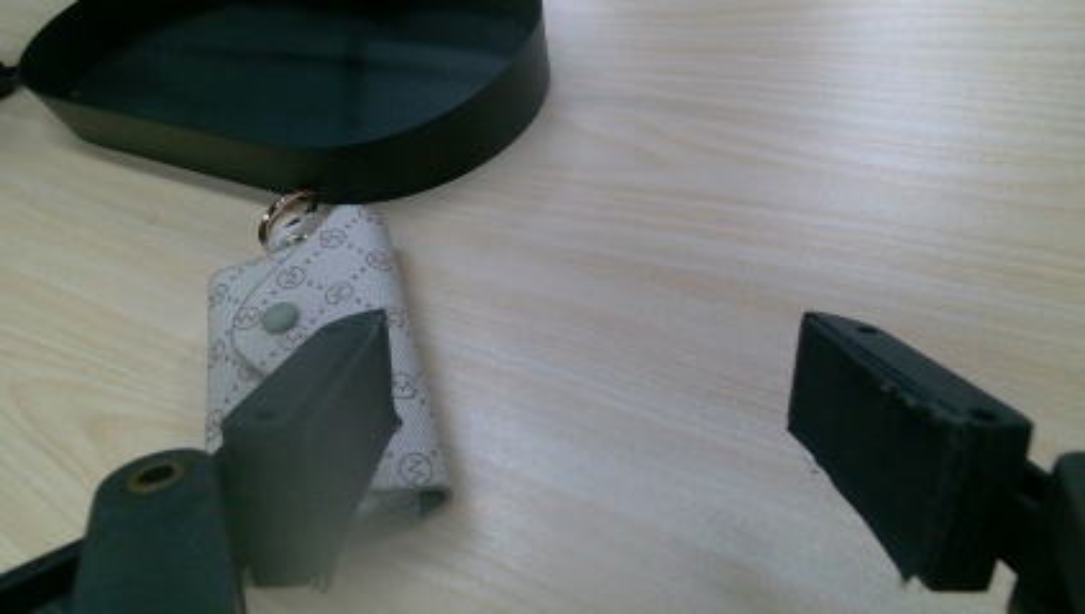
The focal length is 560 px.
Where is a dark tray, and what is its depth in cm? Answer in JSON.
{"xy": [344, 98], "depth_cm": 27.2}
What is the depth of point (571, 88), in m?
0.254
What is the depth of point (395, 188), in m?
0.222
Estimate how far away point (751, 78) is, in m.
0.239
